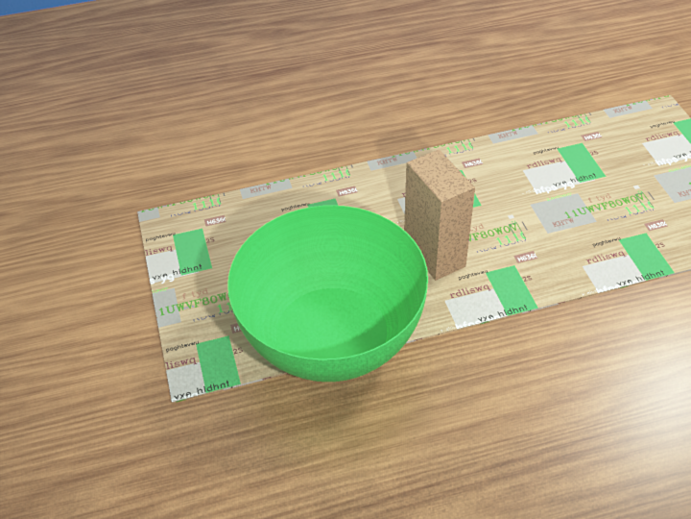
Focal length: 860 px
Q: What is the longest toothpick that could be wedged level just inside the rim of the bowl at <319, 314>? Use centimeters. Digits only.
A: 18.7
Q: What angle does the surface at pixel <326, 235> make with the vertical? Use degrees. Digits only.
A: 19
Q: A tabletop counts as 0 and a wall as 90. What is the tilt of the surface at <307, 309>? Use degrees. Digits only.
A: 0
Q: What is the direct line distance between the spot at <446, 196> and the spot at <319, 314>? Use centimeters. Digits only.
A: 18.3
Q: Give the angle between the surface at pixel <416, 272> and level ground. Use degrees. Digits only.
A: 77
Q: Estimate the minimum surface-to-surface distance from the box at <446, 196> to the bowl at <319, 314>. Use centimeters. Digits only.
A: 3.4
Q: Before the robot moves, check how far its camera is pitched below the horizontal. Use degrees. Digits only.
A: 49
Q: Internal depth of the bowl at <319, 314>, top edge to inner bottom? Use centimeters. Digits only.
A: 8.7
